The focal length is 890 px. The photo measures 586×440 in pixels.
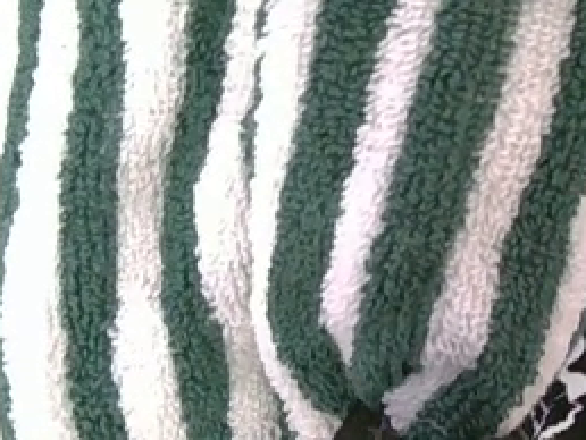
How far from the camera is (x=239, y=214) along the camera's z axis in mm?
139

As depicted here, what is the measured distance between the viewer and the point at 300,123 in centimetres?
12.5

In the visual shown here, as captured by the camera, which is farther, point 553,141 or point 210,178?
point 210,178

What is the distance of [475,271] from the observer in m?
0.115

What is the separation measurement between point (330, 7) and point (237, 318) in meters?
0.050

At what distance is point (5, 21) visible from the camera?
0.516 ft

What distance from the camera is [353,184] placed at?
120mm

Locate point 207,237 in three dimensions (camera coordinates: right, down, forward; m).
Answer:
(-0.013, 0.003, 0.142)

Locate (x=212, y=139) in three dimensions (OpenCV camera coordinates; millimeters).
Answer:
(-12, -12, 142)

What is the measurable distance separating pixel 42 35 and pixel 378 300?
72 mm

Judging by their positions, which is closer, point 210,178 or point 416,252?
point 416,252

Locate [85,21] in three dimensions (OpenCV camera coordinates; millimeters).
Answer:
(-31, -30, 148)

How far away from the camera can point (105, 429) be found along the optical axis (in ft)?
0.475

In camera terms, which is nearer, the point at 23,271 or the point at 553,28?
the point at 553,28

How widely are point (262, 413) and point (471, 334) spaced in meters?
0.042

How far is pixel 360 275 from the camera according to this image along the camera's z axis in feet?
0.391

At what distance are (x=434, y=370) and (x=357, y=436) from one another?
14 mm

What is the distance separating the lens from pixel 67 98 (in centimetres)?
14.8

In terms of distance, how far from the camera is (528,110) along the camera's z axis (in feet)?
0.367

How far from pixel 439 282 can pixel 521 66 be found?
0.030 metres
